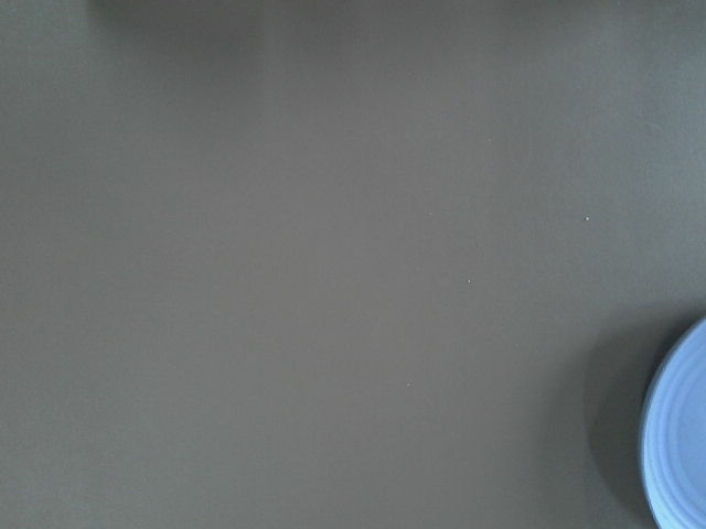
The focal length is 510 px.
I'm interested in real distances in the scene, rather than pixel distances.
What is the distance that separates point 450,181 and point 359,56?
0.347 feet

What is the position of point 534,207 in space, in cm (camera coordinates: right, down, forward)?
(12.8, -4.2, 36.2)

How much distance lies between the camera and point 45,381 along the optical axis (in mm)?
346

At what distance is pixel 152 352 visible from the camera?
0.350m

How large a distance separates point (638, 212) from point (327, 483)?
0.293 m

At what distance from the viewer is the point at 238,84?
347 mm

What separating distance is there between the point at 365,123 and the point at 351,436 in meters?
0.218

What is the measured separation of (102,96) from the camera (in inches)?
13.45

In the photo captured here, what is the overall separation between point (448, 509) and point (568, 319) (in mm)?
161

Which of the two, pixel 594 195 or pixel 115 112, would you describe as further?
pixel 594 195

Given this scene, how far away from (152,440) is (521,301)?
0.274m

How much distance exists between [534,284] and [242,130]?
230mm

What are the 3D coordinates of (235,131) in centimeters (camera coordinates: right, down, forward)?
(-8.0, -9.2, 34.8)

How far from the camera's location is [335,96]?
1.152 ft

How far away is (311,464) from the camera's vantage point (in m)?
0.359

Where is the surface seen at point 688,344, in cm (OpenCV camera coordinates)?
(23.3, 5.4, 35.6)

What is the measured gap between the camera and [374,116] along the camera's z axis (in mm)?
353

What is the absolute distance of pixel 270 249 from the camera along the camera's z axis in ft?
1.155

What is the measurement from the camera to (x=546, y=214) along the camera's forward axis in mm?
363
